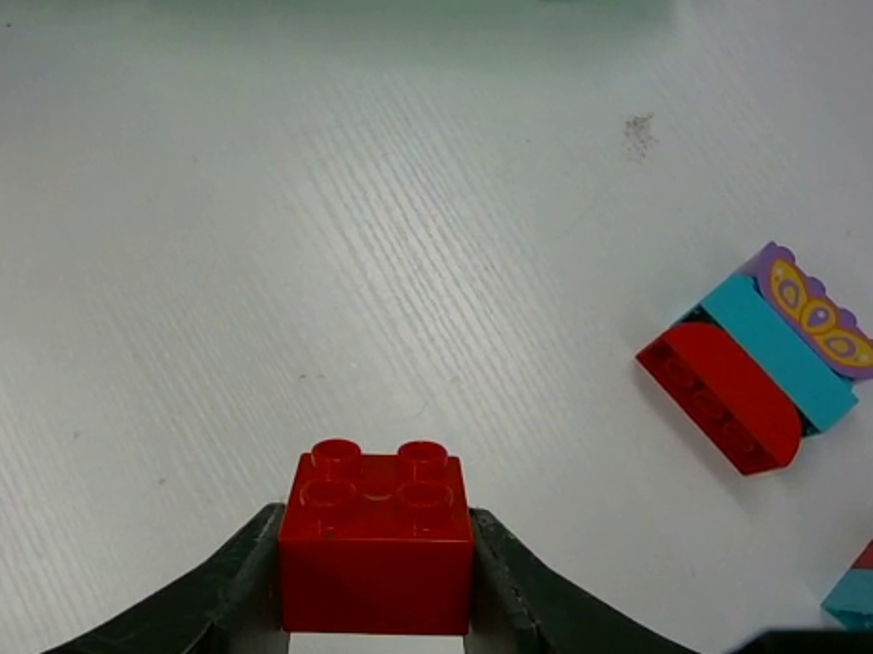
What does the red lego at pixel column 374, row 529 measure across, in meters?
0.03 meters

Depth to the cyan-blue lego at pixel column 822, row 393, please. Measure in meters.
0.26 meters

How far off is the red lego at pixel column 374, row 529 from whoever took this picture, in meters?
0.12 meters

